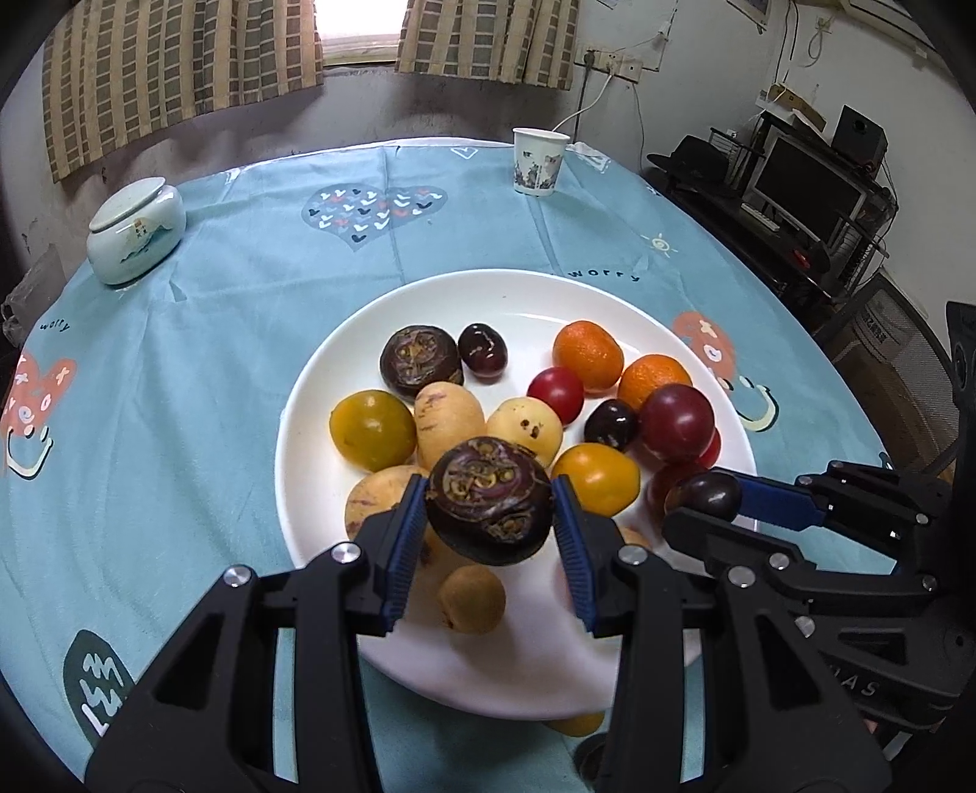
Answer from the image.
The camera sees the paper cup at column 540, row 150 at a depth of 0.38 m.
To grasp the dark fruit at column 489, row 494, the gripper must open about 0.04 m.
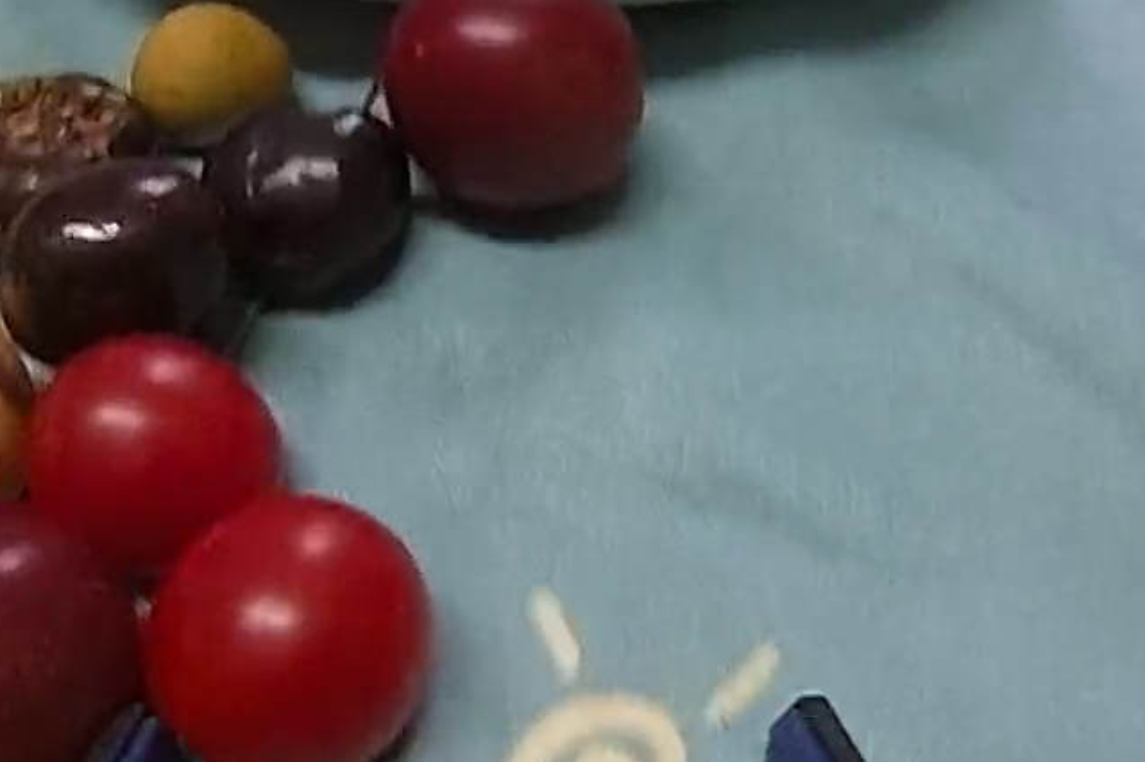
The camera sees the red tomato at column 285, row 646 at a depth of 0.11 m.
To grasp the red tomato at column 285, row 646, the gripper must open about 0.03 m.
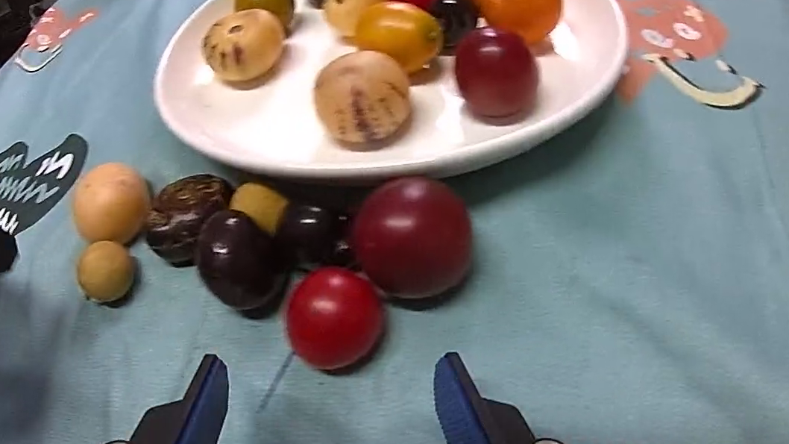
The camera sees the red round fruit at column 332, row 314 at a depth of 0.13 m.
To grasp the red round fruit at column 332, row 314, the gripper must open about 0.03 m.
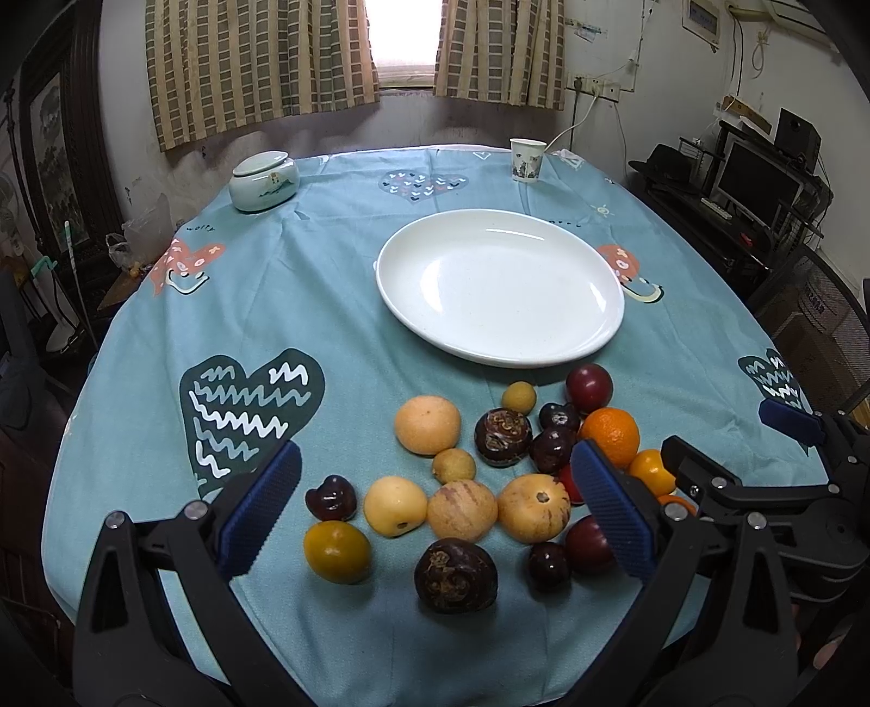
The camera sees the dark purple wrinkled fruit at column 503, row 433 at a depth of 0.22 m.
